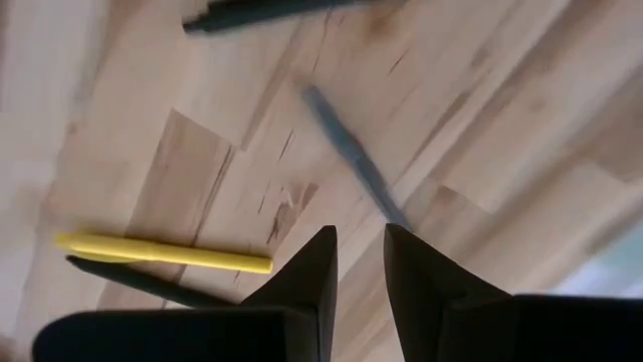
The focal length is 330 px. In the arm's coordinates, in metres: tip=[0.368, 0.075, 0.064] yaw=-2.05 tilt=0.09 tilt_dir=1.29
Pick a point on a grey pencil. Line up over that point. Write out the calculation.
Grey pencil: at (355, 164)
Spot straight below the gripper: (359, 168)
Error right in the image ≈ -0.002 m
Error up in the image ≈ 0.002 m
Image right, in the arm's axes = (cos(yaw), sin(yaw)) = (cos(-2.05), sin(-2.05)) = (-0.461, -0.887)
Image up, in the arm's axes = (-sin(yaw), cos(yaw)) = (0.887, -0.461)
Move = error right · image right + error up · image up = -0.002 · (-0.461, -0.887) + 0.002 · (0.887, -0.461) = (0.003, 0.001) m
New position = tip + move = (0.368, 0.075) + (0.003, 0.001) = (0.371, 0.076) m
Distance to move = √(0.003² + 0.001²) = 0.003 m
Lined up before the move (within 0.02 m)? 0.003 < 0.02, so yes
